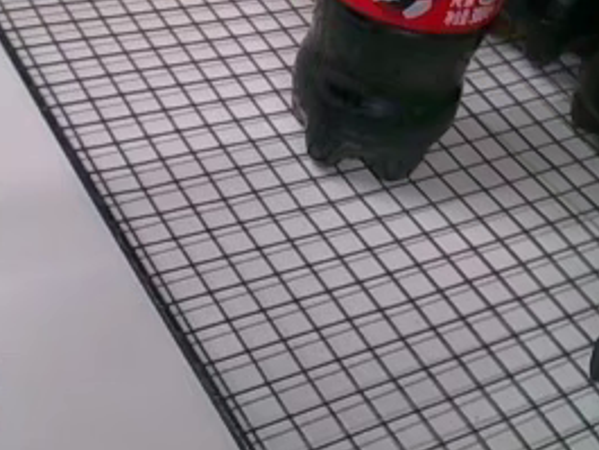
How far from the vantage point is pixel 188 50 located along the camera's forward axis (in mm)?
363

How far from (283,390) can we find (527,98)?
0.196 meters

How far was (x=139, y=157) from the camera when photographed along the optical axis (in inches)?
12.40

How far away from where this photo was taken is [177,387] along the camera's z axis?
0.249 m

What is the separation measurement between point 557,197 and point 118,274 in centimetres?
17.3

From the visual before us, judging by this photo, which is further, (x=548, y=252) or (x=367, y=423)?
(x=548, y=252)

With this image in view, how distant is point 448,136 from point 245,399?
0.158m

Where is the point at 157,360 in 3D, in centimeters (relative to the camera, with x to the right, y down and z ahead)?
(-4.1, 3.9, 25.4)

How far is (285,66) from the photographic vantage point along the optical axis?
1.227 ft

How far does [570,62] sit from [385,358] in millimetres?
203

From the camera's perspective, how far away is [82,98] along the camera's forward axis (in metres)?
0.332

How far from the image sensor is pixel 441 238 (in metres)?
0.322

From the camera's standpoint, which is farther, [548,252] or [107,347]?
[548,252]

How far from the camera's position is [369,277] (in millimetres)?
299

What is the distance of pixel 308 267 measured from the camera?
0.972ft

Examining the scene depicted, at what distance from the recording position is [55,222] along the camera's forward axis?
0.930 feet

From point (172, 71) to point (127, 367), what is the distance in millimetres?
146

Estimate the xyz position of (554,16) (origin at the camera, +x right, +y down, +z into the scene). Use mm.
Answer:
(105, -85, 391)

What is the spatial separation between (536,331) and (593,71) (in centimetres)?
11.6

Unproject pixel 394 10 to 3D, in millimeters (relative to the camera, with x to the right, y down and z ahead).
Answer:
(29, -66, 292)
